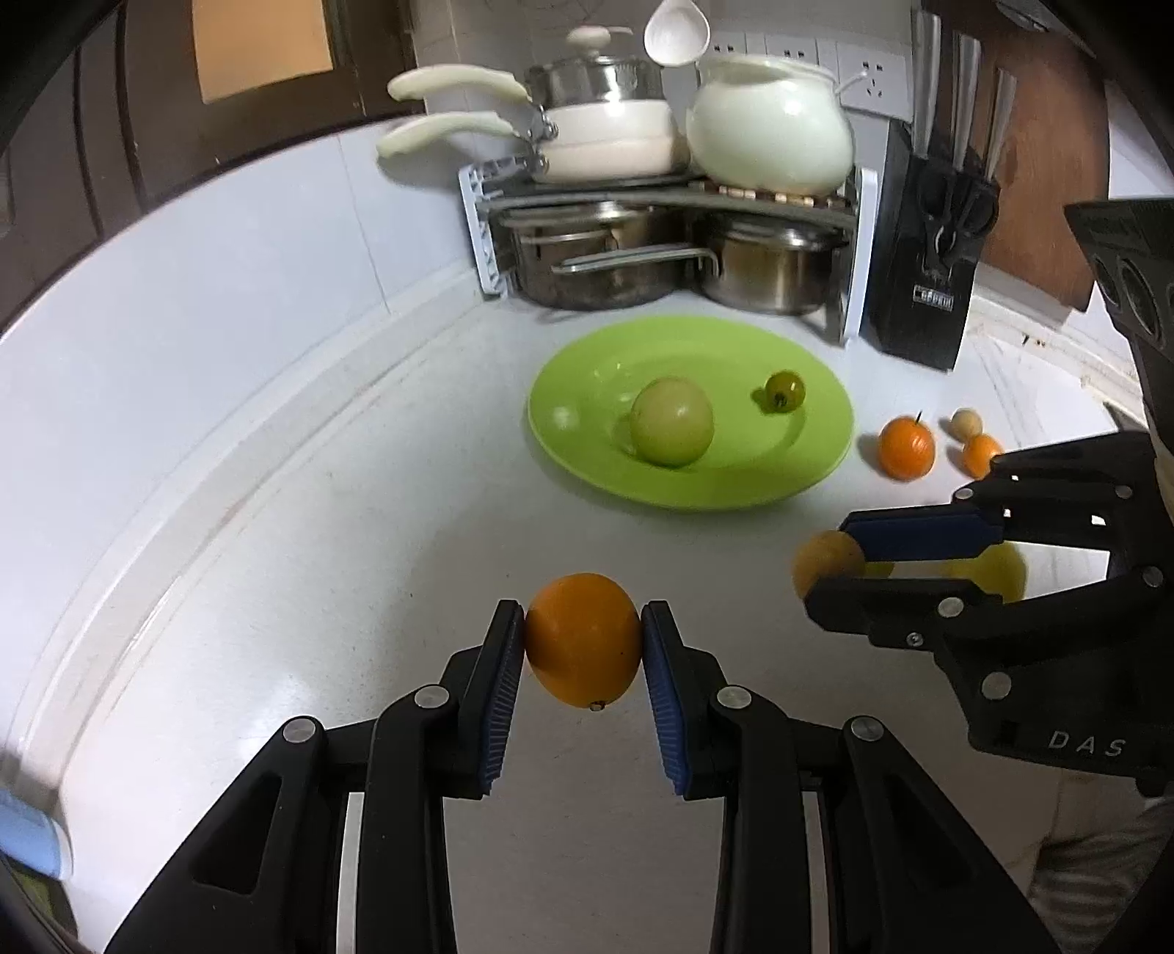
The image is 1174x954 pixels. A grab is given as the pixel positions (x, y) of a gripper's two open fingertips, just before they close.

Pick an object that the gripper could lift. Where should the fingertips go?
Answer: [[868, 437], [936, 484]]

